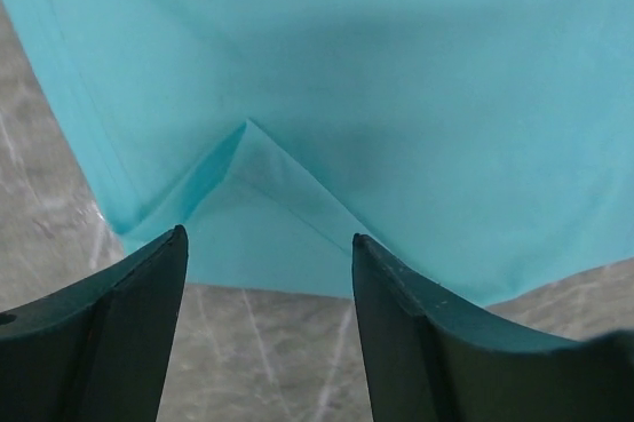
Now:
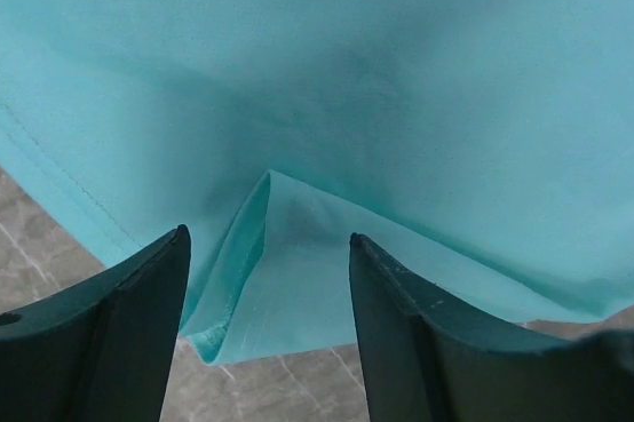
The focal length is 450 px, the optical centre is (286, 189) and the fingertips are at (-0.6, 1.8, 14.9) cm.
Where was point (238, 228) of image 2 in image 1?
[205, 161]
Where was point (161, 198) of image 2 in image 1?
[153, 119]
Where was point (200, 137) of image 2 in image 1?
[201, 76]
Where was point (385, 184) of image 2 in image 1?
[328, 158]
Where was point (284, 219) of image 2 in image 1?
[244, 163]
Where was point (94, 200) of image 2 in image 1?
[93, 104]
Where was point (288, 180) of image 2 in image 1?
[259, 132]
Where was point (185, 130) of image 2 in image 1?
[192, 67]
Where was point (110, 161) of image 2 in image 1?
[121, 75]
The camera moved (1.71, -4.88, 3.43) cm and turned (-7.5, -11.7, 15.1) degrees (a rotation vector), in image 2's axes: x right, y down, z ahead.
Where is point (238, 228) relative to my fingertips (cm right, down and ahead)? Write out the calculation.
Same point in image 1: (205, 161)
Lens distortion: small
Corrected for the turn = (205, 161) rotated by (7.5, 11.7, -15.1) degrees = (284, 113)
Parallax in y = 113 - 228 = -115 px
Pixels from centre = 113 - 189 = -76 px
Depth = (focal length · move down - pixels from centre · move ahead) / parallax = (450 · (-4.88) - (-76) · 3.43) / (-115) = (-2196 - (-260.68)) / (-115) = -1935.32 / (-115) = 16.8 cm
Right of the camera = (x - centre x) · depth / focal length = (238 - 286) · 16.8 / 450 = -1.8 cm
Down from the camera = (y - centre y) · depth / focal length = (228 - 189) · 16.8 / 450 = 1.5 cm
Offset = (right, down, depth) - fingertips = (-1.8, 1.5, 16.8) - (-0.6, 1.8, 14.9) = (-1.2, -0.3, 1.9) cm
Is that point where the fingertips would close? maybe
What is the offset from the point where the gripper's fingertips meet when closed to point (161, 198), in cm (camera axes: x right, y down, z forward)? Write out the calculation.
Same point in image 1: (153, 119)
Lens distortion: small
Corrected for the turn = (153, 119) rotated by (7.5, 11.7, -15.1) degrees = (225, 87)
Parallax in y = 87 - 198 = -111 px
Pixels from centre = 87 - 189 = -102 px
Depth = (focal length · move down - pixels from centre · move ahead) / parallax = (450 · (-4.88) - (-102) · 3.43) / (-111) = (-2196 - (-349.86)) / (-111) = -1846.14 / (-111) = 16.6 cm
Right of the camera = (x - centre x) · depth / focal length = (161 - 286) · 16.6 / 450 = -4.6 cm
Down from the camera = (y - centre y) · depth / focal length = (198 - 189) · 16.6 / 450 = 0.3 cm
Offset = (right, down, depth) - fingertips = (-4.6, 0.3, 16.6) - (-0.6, 1.8, 14.9) = (-4.0, -1.5, 1.7) cm
Is that point where the fingertips would close? no
